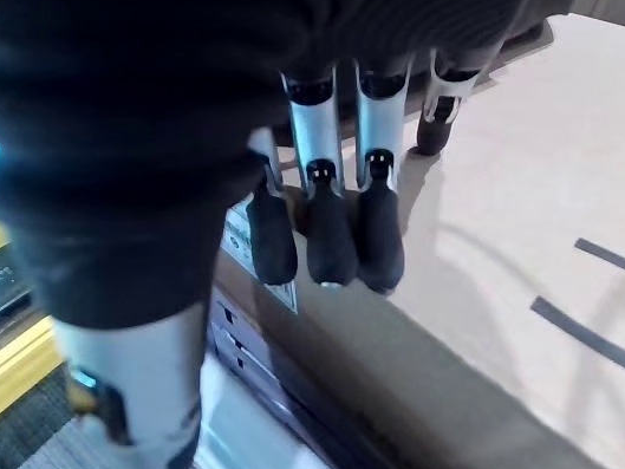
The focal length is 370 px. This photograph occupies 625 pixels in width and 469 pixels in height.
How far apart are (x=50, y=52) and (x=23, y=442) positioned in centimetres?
79.2

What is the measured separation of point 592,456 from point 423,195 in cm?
9.3

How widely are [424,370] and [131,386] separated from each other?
9.0 cm

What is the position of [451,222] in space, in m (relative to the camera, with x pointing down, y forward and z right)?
(-0.004, 0.136, 0.051)

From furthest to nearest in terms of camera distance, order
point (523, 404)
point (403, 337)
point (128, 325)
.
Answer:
point (403, 337)
point (523, 404)
point (128, 325)

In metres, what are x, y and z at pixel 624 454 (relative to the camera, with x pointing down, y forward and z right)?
(0.054, 0.090, 0.077)

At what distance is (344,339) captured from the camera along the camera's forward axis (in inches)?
5.75

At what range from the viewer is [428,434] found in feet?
0.451

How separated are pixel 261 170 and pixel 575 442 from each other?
10.1 cm

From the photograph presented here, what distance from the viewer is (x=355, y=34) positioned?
0.235ft

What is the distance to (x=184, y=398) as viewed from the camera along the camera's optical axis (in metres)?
0.072

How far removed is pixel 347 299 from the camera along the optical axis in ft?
0.423

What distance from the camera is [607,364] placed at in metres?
0.104

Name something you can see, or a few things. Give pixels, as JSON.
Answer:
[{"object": "cardboard box", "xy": [562, 229]}]

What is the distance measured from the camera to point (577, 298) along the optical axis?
0.379ft

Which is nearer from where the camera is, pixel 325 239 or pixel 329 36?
pixel 329 36

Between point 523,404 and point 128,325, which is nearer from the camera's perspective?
point 128,325

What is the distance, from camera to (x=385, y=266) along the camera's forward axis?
11.5cm
